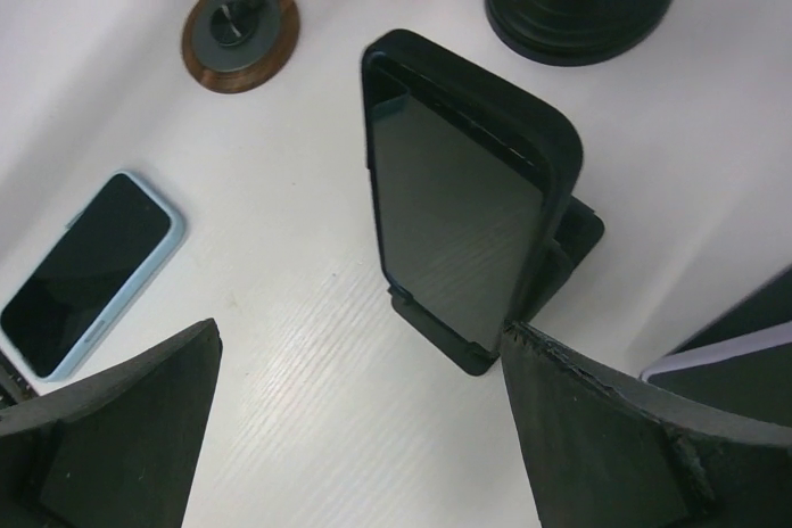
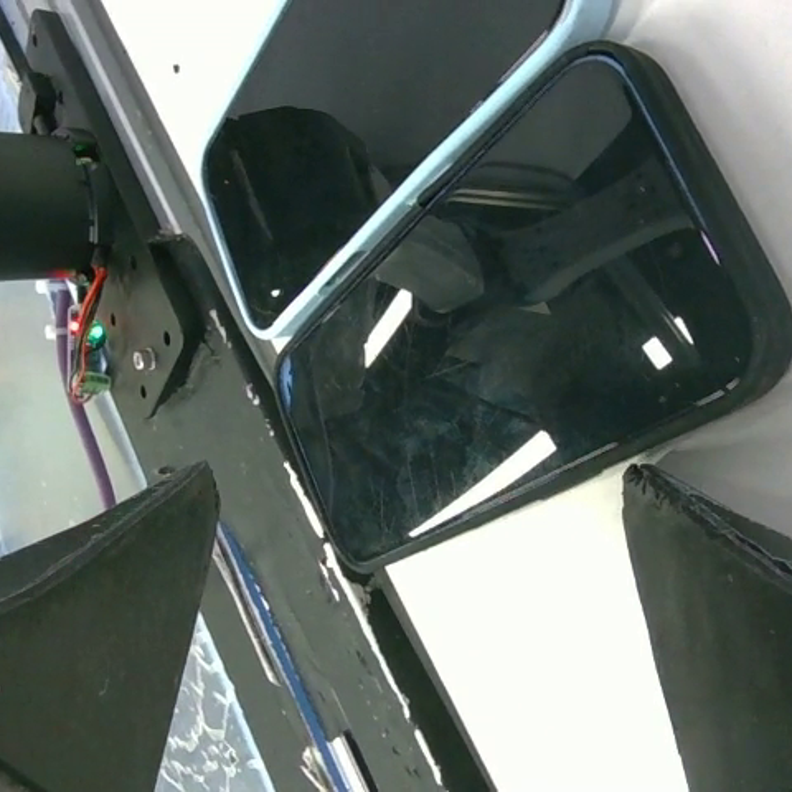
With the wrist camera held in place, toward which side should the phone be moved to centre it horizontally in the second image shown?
left
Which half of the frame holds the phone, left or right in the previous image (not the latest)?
left
